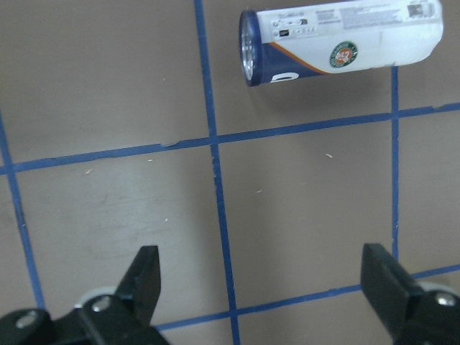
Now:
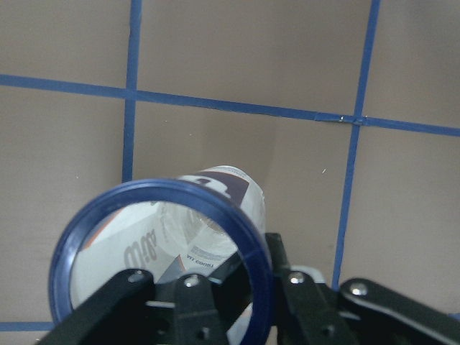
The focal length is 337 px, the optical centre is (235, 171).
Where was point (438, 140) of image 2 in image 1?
out of view
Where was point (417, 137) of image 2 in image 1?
out of view
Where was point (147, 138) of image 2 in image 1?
out of view
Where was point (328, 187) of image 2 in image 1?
out of view
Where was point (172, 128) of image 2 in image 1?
out of view
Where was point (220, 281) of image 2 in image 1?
on the gripper
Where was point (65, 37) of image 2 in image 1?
out of view
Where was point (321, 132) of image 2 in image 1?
out of view
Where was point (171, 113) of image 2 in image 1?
out of view
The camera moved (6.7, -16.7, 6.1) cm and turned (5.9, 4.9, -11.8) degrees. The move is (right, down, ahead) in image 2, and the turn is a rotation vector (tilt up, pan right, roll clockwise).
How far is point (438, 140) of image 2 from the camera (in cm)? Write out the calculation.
In image 1: out of view, so can't triangulate
Estimated depth ≈ 40.0 cm
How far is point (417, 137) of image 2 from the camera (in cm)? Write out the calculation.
In image 1: out of view, so can't triangulate
Estimated depth ≈ 39.4 cm
